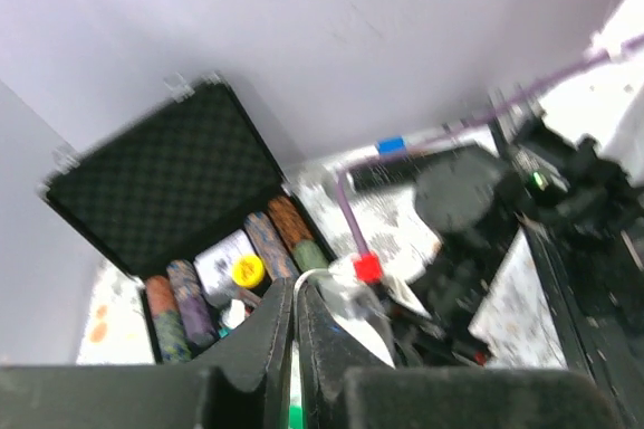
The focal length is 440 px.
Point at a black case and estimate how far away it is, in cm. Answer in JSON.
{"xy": [155, 196], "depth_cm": 64.8}
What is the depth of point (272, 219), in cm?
67.9
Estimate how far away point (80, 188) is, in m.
0.60
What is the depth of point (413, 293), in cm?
37.8
